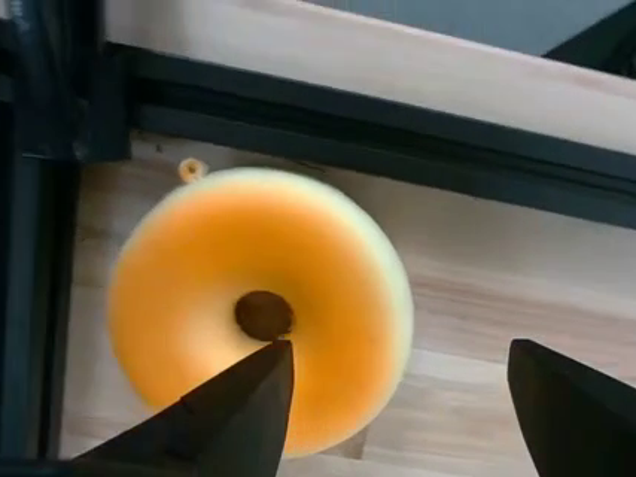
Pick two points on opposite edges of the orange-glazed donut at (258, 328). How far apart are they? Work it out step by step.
True size ≈ 7.7 cm
Edges: (123, 251), (406, 357)
Size in the image = √((406 − 123)² + (357 − 251)²) = 302 px
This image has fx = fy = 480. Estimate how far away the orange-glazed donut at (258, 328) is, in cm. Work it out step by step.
Distance = focal length × true size ÷ size in the image = 480 × 7.7 ÷ 302 = 12.2 cm
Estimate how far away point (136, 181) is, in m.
0.14
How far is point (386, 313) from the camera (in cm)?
12.3
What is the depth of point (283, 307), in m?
0.12
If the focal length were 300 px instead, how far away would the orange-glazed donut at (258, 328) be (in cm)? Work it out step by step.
Distance = focal length × true size ÷ size in the image = 300 × 7.7 ÷ 302 = 7.6 cm
